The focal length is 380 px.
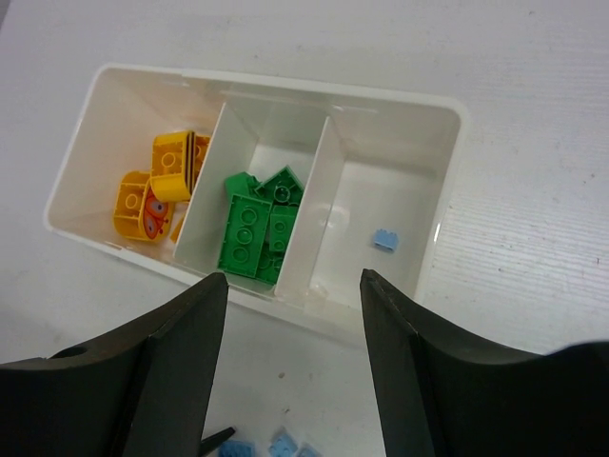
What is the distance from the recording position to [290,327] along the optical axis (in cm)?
30.6

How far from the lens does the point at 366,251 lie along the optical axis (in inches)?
11.55

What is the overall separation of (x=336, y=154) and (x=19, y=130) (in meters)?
0.423

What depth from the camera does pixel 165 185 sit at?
314 mm

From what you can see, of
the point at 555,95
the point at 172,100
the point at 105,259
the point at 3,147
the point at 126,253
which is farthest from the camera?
the point at 3,147

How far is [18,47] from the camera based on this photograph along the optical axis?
494mm

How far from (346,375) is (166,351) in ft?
0.739

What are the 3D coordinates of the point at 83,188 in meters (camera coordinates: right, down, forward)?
(-0.185, -0.035, 0.309)

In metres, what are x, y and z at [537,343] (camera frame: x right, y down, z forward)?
(0.155, 0.075, 0.250)

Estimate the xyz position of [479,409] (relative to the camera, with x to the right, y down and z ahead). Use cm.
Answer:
(2.5, 2.6, 5.3)

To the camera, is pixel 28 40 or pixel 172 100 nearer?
pixel 172 100

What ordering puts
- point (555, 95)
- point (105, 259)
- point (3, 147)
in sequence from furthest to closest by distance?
point (3, 147)
point (105, 259)
point (555, 95)

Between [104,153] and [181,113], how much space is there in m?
0.075

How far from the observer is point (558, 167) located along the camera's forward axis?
0.870 feet

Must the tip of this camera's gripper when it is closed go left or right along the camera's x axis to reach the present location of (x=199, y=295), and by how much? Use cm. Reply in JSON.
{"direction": "left", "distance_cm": 2.7}

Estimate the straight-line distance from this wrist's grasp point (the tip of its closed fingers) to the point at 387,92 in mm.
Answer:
130

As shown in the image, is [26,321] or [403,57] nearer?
[403,57]

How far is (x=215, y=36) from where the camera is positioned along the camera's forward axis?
0.387 metres

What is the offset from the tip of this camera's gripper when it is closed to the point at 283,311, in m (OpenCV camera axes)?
(-0.008, 0.026, 0.062)

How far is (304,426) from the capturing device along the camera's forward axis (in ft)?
0.946

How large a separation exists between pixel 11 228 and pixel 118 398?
0.483 m

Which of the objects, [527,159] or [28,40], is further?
[28,40]

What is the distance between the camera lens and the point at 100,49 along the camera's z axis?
0.442m

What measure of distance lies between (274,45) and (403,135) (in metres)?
0.188

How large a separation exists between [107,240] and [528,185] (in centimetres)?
32.4

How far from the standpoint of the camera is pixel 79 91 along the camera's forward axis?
440 mm

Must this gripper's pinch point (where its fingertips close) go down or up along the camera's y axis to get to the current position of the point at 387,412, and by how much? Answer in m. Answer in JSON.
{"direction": "down", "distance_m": 0.030}
